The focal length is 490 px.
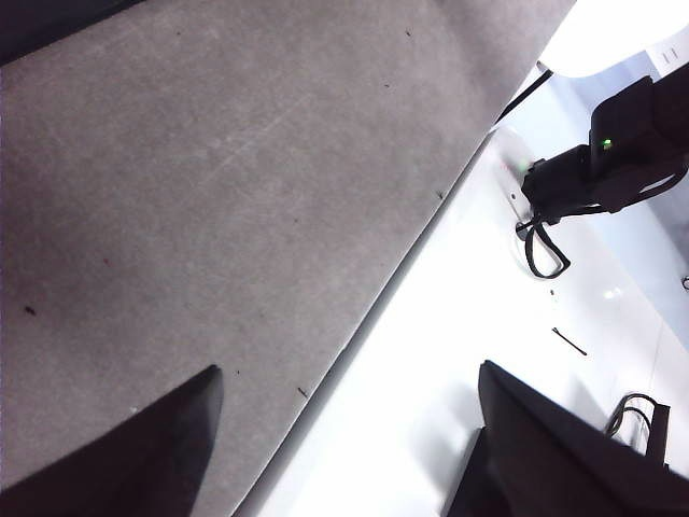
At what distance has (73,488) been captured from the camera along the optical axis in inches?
2.84

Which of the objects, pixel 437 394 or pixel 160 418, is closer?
pixel 160 418

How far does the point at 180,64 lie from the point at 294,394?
0.226m

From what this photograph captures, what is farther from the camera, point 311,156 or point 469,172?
point 469,172

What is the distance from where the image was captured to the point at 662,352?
60.6 cm

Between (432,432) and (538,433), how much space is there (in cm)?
29.8

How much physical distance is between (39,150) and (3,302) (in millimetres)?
82

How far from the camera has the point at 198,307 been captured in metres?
0.289

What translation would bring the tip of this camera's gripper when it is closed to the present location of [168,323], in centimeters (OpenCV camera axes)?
(-10.5, 0.7, 15.4)

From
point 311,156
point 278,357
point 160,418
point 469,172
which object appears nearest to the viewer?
point 160,418

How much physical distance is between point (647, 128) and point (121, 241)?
1.221 feet

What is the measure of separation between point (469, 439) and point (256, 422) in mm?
184

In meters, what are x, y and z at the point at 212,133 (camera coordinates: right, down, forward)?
(-0.092, -0.083, 0.321)

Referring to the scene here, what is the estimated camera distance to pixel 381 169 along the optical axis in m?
0.403

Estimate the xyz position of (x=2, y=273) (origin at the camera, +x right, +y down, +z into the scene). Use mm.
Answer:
(-170, 7, 238)

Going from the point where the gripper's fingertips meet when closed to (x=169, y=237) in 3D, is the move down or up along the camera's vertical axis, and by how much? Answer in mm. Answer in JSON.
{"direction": "up", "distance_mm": 42}

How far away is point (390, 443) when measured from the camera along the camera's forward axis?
1.129 feet

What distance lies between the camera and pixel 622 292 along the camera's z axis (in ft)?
1.910

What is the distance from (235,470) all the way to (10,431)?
0.113 metres

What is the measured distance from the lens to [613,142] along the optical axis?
1.303 ft

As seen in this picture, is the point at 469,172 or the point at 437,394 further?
the point at 469,172

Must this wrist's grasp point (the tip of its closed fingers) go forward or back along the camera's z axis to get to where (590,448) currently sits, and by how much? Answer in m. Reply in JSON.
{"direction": "back", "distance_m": 0.043}

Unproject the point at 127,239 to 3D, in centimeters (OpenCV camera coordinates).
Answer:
(-12.6, -1.1, 27.5)

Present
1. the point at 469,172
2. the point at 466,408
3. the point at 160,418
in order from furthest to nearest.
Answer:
1. the point at 469,172
2. the point at 466,408
3. the point at 160,418

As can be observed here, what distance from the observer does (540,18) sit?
2.068 feet

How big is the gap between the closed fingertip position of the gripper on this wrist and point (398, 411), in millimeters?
247

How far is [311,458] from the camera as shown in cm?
30.7
